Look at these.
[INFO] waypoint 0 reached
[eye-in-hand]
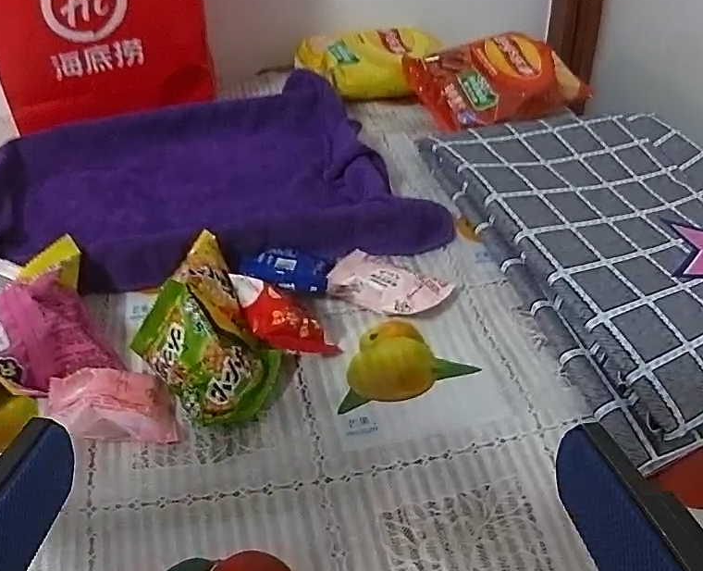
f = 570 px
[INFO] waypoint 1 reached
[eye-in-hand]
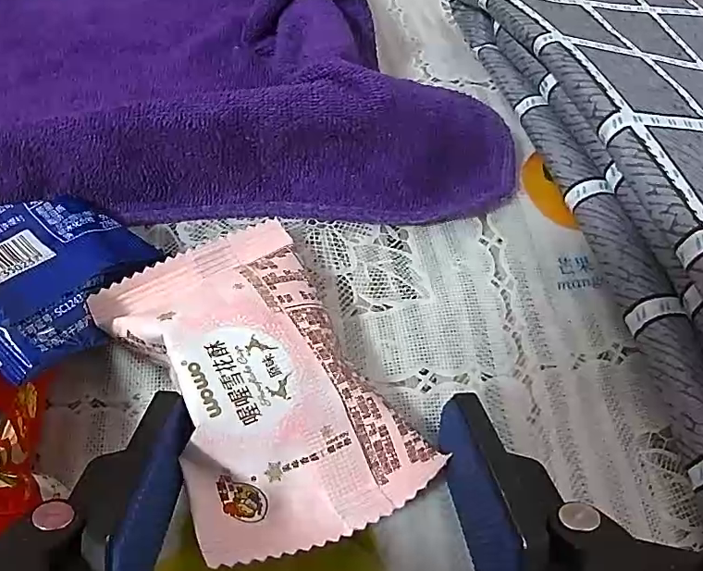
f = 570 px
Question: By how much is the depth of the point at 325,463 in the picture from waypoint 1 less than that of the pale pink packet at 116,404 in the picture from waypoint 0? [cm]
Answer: 17.4

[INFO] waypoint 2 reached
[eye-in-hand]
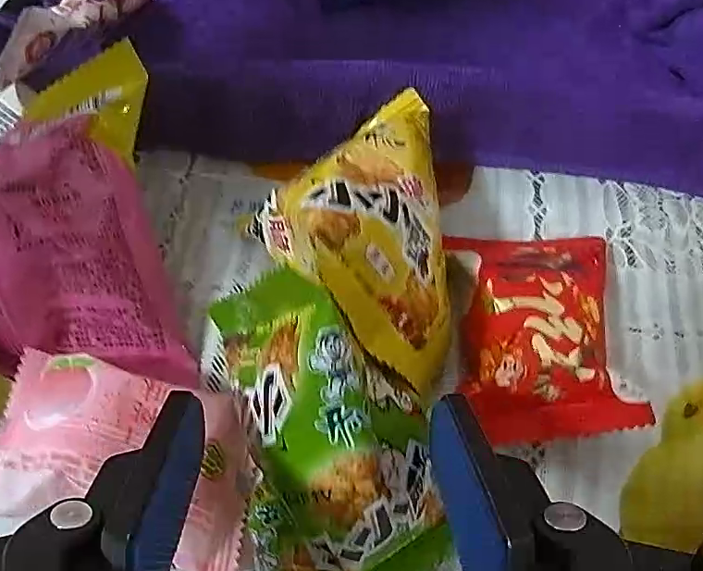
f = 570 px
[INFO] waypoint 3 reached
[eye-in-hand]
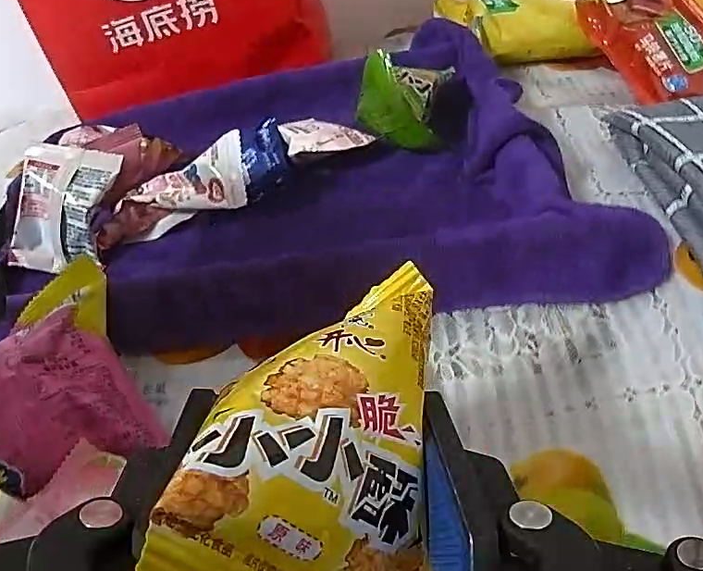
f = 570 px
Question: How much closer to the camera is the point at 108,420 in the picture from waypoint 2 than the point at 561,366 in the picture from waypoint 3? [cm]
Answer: 8.0

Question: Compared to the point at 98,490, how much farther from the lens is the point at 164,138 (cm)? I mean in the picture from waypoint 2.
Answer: 11.4

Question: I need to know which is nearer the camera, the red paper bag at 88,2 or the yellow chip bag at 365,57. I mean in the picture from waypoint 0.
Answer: red paper bag

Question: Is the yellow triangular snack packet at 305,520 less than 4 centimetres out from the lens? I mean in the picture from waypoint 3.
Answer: No.

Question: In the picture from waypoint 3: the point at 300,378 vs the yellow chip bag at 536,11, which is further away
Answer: yellow chip bag at 536,11

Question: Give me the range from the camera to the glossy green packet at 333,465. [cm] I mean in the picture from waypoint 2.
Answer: 10.6

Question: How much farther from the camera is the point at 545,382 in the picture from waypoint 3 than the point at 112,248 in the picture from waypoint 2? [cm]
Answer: 5.4

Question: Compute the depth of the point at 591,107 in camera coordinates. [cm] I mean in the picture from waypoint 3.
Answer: 33.4

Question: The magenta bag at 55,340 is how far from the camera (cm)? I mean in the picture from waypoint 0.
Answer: 30.2

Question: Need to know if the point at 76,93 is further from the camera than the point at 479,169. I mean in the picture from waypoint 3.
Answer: Yes.

